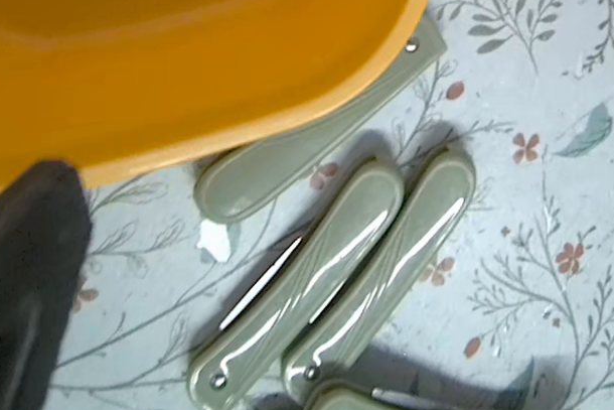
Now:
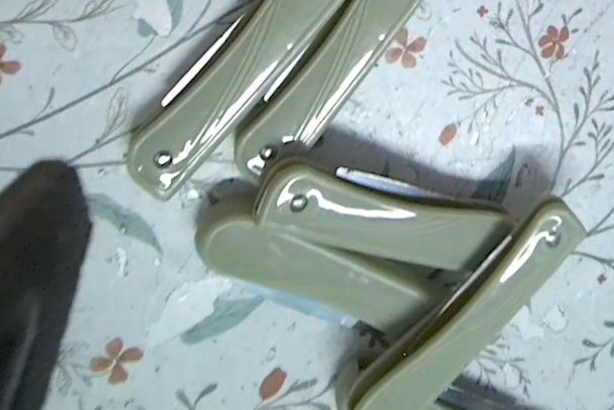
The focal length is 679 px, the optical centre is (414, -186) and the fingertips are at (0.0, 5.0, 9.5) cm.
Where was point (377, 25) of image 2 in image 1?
[412, 251]
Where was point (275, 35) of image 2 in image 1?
[322, 264]
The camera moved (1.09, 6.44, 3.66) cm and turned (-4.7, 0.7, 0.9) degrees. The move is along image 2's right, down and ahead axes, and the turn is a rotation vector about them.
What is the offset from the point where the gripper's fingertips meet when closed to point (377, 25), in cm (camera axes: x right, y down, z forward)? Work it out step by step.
In image 1: (412, 251)
Lens distortion: small, but non-square pixels can throw off triangulation
Depth by eye ≈ 22.6 cm
Right of the camera ≈ -1.2 cm
Down from the camera ≈ 6.6 cm
Offset = (right, down, depth) - fingertips = (-1.2, 6.6, 22.6) - (0.0, 5.0, 9.5) = (-1.2, 1.6, 13.1) cm
Would closing now pinch that exact spot? no
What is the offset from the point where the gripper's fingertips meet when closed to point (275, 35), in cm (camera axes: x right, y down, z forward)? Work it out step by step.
In image 1: (322, 264)
Lens distortion: small, but non-square pixels can throw off triangulation
Depth by eye ≈ 21.7 cm
Right of the camera ≈ -4.4 cm
Down from the camera ≈ 6.6 cm
Offset = (right, down, depth) - fingertips = (-4.4, 6.6, 21.7) - (0.0, 5.0, 9.5) = (-4.4, 1.6, 12.2) cm
Would closing now pinch that exact spot? no
